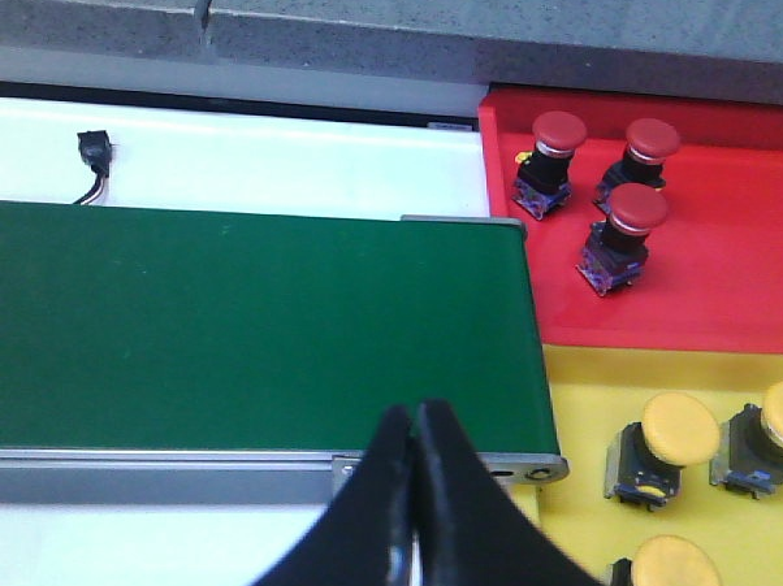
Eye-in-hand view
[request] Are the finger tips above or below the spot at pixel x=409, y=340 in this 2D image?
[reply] Below
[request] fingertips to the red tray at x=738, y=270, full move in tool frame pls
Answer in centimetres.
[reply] Right 23.6 cm, down 9.2 cm, forward 35.5 cm
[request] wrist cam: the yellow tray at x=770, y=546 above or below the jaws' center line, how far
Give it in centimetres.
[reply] Down 19.3 cm
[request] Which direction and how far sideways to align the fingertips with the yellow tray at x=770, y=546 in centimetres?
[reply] Right 19.4 cm
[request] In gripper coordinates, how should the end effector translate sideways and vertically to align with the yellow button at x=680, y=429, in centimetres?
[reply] Right 12.5 cm, down 10.7 cm
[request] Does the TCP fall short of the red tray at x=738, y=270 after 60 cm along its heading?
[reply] No
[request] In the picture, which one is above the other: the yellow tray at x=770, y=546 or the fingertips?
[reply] The fingertips
